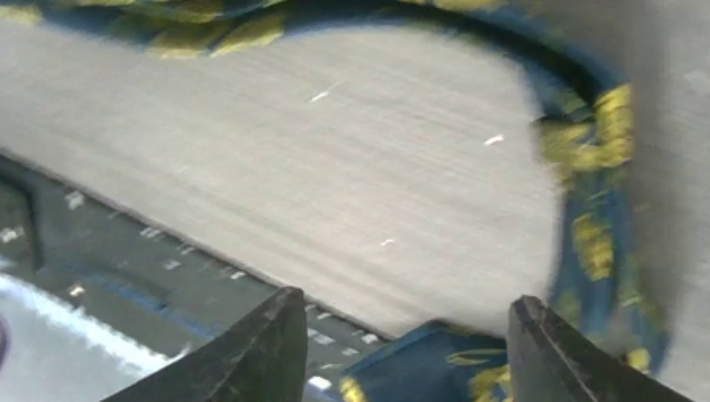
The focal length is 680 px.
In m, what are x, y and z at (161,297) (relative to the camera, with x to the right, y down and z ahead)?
(-0.116, 0.059, 0.424)

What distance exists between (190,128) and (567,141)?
0.652 feet

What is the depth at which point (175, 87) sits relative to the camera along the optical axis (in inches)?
13.06

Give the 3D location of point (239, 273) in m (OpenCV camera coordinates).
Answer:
(-0.062, 0.040, 0.378)

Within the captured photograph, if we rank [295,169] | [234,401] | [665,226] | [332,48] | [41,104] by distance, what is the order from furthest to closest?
[41,104] > [295,169] > [332,48] > [665,226] > [234,401]

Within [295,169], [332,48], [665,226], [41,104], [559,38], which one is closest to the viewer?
[559,38]

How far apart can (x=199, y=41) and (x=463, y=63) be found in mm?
101

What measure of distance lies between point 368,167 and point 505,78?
7.8 centimetres

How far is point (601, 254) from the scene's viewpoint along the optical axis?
0.736ft

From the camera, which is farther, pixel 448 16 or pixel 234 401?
pixel 448 16

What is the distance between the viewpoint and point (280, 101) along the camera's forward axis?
0.305m

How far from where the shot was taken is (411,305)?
12.88 inches

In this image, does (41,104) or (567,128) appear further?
(41,104)

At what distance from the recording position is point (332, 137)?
30.0cm

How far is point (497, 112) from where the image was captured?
25.5 cm

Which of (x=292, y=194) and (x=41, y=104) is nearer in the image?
(x=292, y=194)

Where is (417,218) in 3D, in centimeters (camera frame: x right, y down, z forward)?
(2.8, 0.8, 29.9)

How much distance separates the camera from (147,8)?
282 millimetres

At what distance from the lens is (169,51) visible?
0.281 metres

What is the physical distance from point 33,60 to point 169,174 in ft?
0.303

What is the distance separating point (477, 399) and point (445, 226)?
0.253 feet

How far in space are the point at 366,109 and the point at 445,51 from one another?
4.5cm

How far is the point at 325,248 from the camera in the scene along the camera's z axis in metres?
0.336
